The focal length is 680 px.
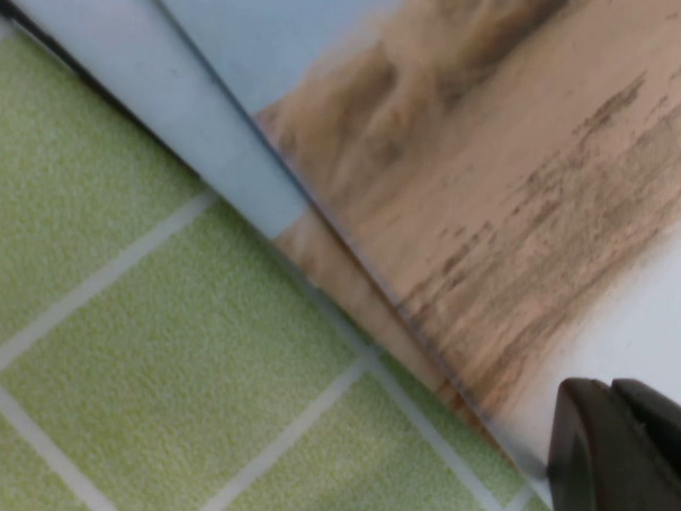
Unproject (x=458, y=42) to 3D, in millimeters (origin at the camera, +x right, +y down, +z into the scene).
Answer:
(21, -39, 125)

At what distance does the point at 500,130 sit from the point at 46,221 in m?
0.08

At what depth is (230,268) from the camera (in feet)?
0.37

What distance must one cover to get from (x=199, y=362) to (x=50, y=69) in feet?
0.17

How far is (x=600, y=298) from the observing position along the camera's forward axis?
0.13 m

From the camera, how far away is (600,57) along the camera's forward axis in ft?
0.44

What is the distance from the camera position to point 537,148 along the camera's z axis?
128 mm

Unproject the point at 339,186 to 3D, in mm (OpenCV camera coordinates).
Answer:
(0, -12, 115)

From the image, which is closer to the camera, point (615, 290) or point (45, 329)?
point (45, 329)

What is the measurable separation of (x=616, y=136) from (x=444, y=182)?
0.04 m

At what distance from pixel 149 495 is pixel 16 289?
3.7cm

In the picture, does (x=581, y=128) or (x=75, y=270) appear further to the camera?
(x=581, y=128)

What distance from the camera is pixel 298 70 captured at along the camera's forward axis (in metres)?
0.12

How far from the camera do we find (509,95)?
12.7cm

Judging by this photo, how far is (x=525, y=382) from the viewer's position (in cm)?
12.2

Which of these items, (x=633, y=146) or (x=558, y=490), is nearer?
(x=558, y=490)

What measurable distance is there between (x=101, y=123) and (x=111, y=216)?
1.5cm

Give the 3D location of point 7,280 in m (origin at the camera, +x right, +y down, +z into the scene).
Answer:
(-0.050, 0.004, 0.102)

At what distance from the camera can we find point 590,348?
0.417ft

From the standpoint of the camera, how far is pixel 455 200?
0.399ft

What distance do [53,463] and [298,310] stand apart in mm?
44
